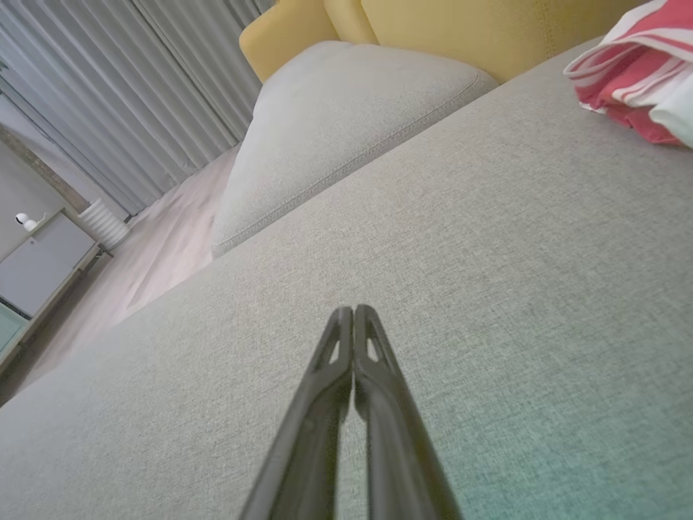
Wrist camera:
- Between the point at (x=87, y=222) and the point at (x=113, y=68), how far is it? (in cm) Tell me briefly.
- From the point at (x=113, y=68) to the point at (x=87, y=222) it is 135.6 cm.
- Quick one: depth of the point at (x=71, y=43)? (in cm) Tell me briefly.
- Along the camera's viewing axis, the point at (x=71, y=43) is 296.8 cm out.
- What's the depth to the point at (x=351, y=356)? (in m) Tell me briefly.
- The depth of the point at (x=351, y=356) is 0.082 m.
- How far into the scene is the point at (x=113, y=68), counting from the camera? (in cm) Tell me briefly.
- The range from the camera to the point at (x=113, y=68) is 311.0 cm.
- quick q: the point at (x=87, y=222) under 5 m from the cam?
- yep
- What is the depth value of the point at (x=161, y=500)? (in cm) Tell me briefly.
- Looking through the camera, the point at (x=161, y=500) is about 18.3 cm away.
